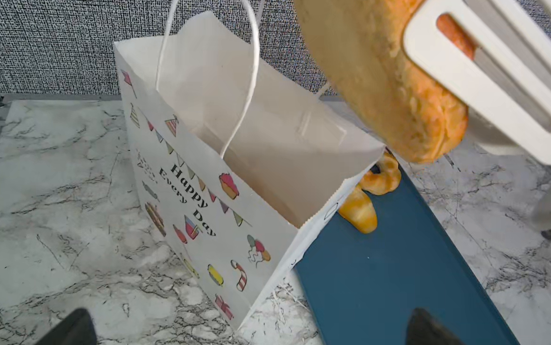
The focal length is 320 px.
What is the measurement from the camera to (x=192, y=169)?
0.260 metres

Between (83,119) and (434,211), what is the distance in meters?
0.630

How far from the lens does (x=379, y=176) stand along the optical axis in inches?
22.13

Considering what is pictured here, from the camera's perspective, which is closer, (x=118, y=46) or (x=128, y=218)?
(x=118, y=46)

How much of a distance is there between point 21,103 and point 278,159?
0.473 metres

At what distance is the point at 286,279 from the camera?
46.5 centimetres

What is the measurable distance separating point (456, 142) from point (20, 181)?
541 mm

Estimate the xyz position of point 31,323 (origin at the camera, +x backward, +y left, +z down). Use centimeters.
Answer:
(-36.0, 28.8, 16.5)

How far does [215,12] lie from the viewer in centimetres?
51.6

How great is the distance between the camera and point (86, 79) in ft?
1.800

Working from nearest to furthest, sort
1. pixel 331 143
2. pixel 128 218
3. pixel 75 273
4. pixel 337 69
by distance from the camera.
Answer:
pixel 337 69, pixel 331 143, pixel 75 273, pixel 128 218

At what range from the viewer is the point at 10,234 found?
39.9cm

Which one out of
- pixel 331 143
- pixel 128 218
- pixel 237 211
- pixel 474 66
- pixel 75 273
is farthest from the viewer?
pixel 128 218

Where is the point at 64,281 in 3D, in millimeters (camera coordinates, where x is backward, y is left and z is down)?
(-390, 269, 129)

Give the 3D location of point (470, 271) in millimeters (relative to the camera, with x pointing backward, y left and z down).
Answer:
(-531, -295, 138)

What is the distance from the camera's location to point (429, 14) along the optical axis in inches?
4.81

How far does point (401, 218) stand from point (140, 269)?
41.5 cm

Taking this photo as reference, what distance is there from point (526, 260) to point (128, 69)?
67.0 centimetres

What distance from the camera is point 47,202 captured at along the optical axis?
0.432 metres

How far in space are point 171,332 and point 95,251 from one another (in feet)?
0.471

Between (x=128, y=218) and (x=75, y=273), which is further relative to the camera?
(x=128, y=218)

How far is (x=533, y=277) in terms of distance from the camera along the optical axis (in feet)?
1.872

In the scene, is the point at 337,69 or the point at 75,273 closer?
the point at 337,69
